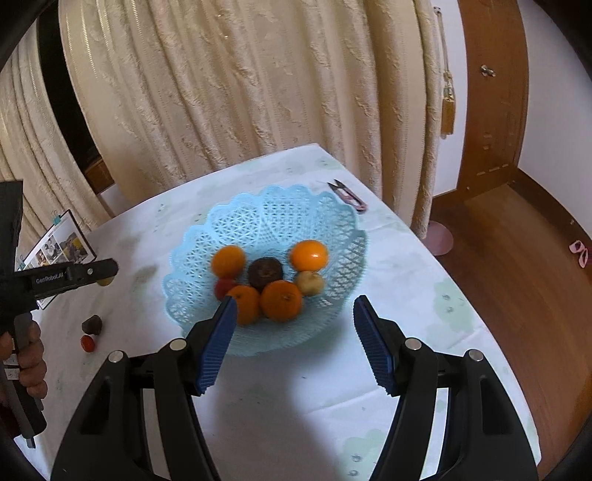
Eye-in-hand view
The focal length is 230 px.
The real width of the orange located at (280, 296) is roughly 3.8 cm.
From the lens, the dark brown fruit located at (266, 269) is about 23.4 cm away.
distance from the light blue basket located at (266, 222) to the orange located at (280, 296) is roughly 12.7 cm
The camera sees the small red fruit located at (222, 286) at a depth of 23.1 cm.
